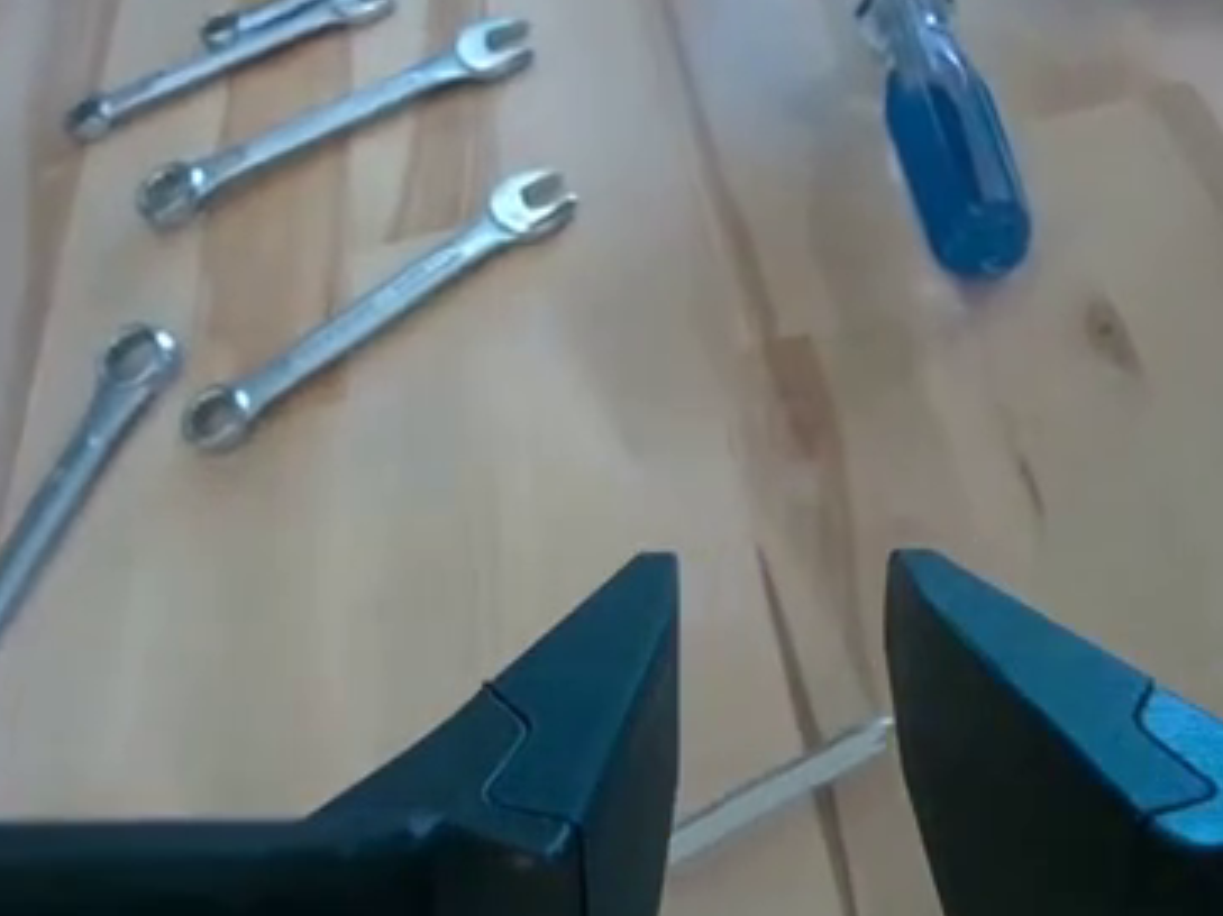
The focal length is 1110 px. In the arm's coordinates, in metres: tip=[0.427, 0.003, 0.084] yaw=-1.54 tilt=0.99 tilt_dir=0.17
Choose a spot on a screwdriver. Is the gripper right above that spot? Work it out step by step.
Screwdriver: at (945, 133)
Going straight down, the gripper lands at: (895, 848)
Gap right in the picture ~ 0.026 m
Gap up in the picture ~ 0.149 m
Picture right, in the arm's axes = (cos(yaw), sin(yaw)) = (cos(-1.54), sin(-1.54)) = (0.031, -1.000)
Picture up, in the arm's axes = (-sin(yaw), cos(yaw)) = (1.000, 0.031)
Move = gap right * picture right + gap up * picture up = 0.026 * (0.031, -1.000) + 0.149 * (1.000, 0.031) = (0.150, -0.021) m
New position = tip + move = (0.427, 0.003) + (0.150, -0.021) = (0.577, -0.018) m
Length of the move = sqrt(0.150**2 + (-0.021)**2) = 0.151 m
Lined up (within 0.02 m)? 0.151 >= 0.02, so no
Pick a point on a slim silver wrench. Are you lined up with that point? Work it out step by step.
Slim silver wrench: at (490, 52)
Going straight down, the gripper lands at: (895, 848)
Gap right in the picture ~ -0.099 m
Gap up in the picture ~ 0.226 m
Picture right, in the arm's axes = (cos(yaw), sin(yaw)) = (cos(-1.54), sin(-1.54)) = (0.031, -1.000)
Picture up, in the arm's axes = (-sin(yaw), cos(yaw)) = (1.000, 0.031)
Move = gap right * picture right + gap up * picture up = -0.099 * (0.031, -1.000) + 0.226 * (1.000, 0.031) = (0.223, 0.106) m
New position = tip + move = (0.427, 0.003) + (0.223, 0.106) = (0.650, 0.109) m
Length of the move = sqrt(0.223**2 + 0.106**2) = 0.247 m
Lined up (within 0.02 m)? 0.247 >= 0.02, so no
